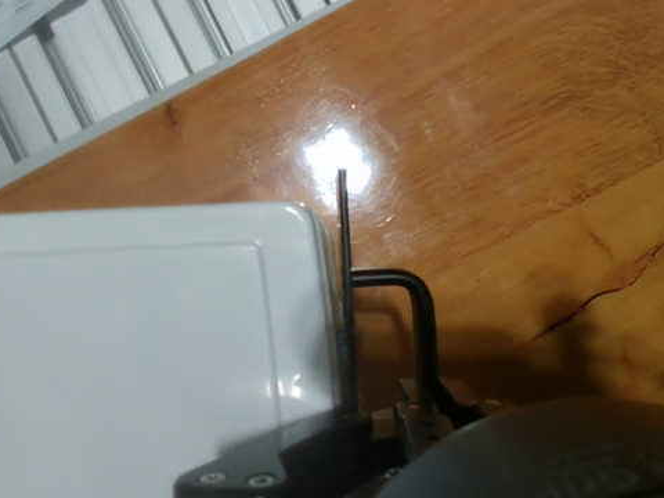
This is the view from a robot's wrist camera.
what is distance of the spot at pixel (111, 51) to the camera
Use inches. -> 14.8in.
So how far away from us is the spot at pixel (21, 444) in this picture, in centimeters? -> 16.6cm.
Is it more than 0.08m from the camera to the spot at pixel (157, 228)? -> Yes.
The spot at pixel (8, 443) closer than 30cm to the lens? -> Yes.
